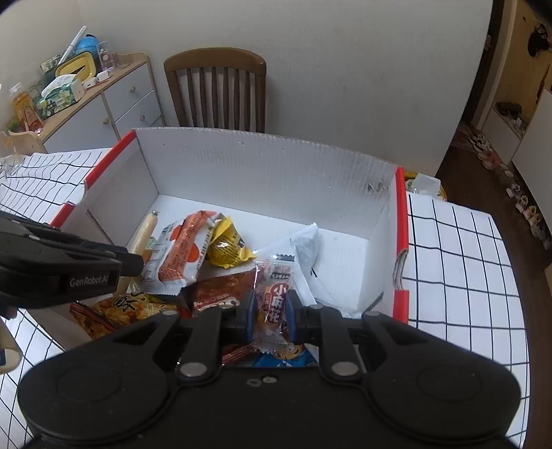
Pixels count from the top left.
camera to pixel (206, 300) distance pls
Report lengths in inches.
7.0 inches.
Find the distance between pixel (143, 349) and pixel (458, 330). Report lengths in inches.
11.2 inches.
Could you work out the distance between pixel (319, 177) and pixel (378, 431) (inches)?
8.4 inches.
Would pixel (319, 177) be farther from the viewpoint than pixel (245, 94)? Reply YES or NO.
NO.
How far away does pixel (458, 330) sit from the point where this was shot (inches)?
8.1 inches.
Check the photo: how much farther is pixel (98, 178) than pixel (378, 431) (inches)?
6.7 inches.
